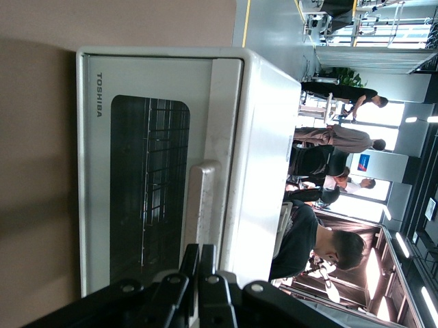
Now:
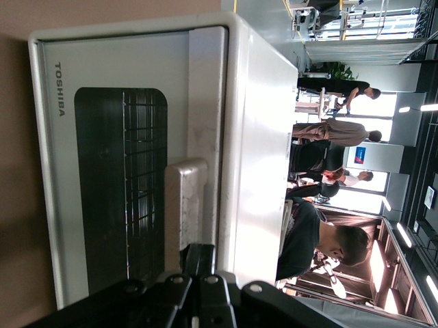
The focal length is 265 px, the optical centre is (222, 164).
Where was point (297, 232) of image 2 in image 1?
[294, 234]
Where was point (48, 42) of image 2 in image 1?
[93, 55]
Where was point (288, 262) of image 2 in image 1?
[284, 263]
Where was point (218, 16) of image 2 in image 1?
[237, 52]
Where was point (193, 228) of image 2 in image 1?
[207, 216]
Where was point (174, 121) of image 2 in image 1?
[196, 129]
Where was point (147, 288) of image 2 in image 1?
on the gripper
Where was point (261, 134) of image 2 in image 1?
[264, 143]
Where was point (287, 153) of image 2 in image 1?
[287, 158]
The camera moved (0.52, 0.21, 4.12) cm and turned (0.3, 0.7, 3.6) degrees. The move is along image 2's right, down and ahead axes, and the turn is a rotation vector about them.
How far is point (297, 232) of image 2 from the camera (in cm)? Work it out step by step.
Match in image 1: (294, 234)
Lens distortion: small
With the camera's turn undone = (294, 234) rotated by (-0.3, -0.7, -3.6) degrees = (295, 231)
Disparity in x = 295 - 297 = -2 px, too small to triangulate
Estimated depth ~ 144.1 cm
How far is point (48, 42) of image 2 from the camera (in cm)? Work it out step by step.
Match in image 1: (93, 55)
Lens distortion: small
With the camera's turn undone = (93, 55) rotated by (-0.3, -0.7, -3.6) degrees = (83, 64)
Disparity in x = 83 - 48 = 35 px
Pixels from centre = 83 - 222 = -139 px
Depth = (focal length * move right - pixels from centre * move ahead) / disparity = (265 * 0.52 - (-139) * 4.12) / 35 = (137.8 - (-572.68)) / 35 = 710.48 / 35 = 20.3 cm
